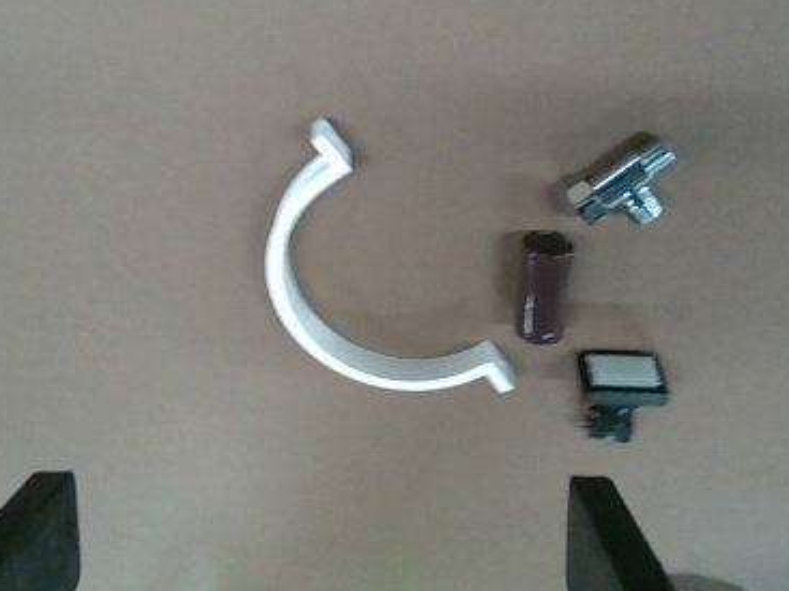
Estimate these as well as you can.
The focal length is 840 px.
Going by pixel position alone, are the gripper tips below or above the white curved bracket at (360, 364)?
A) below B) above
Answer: A
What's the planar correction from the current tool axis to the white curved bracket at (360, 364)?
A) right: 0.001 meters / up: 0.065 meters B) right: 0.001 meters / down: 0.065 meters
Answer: B
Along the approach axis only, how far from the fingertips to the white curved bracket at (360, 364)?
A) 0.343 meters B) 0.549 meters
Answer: A
